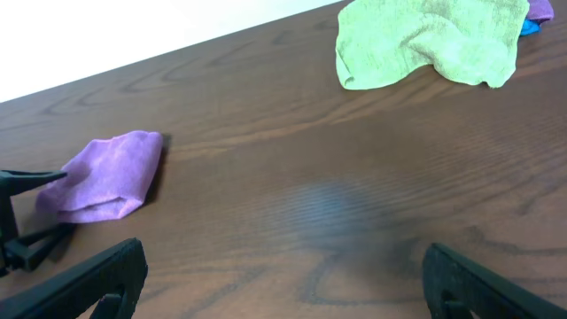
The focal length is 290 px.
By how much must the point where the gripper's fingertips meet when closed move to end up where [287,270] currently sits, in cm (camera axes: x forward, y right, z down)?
(20.1, 0.7, 8.1)

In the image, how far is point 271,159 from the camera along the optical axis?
1.280 feet

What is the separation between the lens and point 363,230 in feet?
0.991

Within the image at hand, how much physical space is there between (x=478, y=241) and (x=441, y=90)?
0.213 m

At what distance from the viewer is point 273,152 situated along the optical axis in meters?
0.397

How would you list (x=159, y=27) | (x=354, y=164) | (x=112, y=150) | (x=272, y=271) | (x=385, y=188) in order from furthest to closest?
(x=159, y=27), (x=112, y=150), (x=354, y=164), (x=385, y=188), (x=272, y=271)

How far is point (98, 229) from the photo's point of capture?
38.8 cm

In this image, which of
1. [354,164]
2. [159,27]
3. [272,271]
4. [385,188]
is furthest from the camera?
[159,27]

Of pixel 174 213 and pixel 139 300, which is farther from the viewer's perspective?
pixel 174 213

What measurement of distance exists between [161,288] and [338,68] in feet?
1.267

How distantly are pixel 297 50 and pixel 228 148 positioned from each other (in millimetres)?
245

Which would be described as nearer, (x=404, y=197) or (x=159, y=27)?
(x=404, y=197)

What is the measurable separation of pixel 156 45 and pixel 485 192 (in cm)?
68.0

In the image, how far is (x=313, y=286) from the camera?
0.919 feet

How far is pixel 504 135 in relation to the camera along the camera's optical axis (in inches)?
12.95

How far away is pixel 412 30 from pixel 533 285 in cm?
33.7

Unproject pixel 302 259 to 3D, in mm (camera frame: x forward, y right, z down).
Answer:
(299, 22, 105)

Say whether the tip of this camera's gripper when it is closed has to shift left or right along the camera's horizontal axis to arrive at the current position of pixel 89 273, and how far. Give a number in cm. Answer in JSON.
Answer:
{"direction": "left", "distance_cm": 4.6}

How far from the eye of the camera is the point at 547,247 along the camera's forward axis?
0.831 feet

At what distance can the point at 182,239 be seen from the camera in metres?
0.348

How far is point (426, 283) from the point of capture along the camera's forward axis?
93 millimetres

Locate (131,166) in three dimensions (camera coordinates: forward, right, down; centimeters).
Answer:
(39.2, -20.5, 1.1)

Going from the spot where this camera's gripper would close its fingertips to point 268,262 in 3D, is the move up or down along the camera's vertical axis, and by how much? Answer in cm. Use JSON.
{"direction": "down", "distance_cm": 7.6}

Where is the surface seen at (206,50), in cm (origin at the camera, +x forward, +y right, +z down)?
(61.8, -16.0, -23.1)

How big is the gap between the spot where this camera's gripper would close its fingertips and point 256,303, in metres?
0.219

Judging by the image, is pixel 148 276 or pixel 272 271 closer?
pixel 272 271

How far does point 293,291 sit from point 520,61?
42.4 cm
